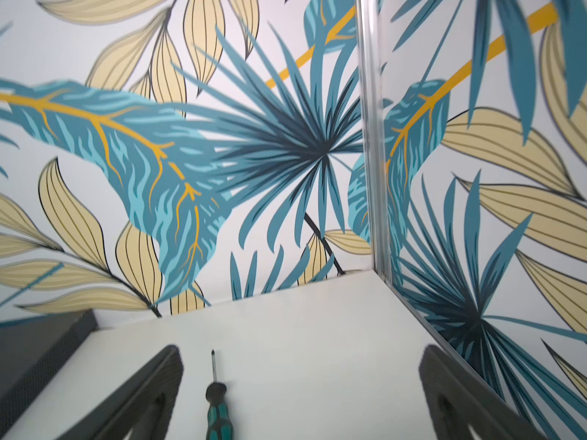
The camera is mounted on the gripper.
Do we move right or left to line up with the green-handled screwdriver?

left

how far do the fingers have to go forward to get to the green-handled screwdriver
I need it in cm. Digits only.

9

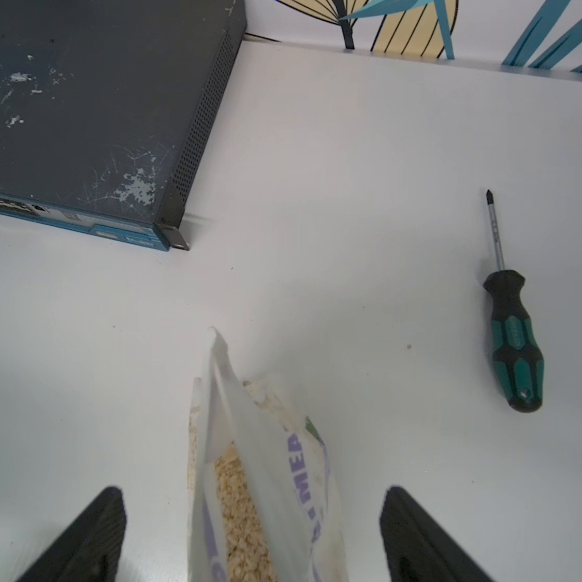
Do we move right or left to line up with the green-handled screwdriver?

right

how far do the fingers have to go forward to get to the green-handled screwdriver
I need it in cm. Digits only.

14

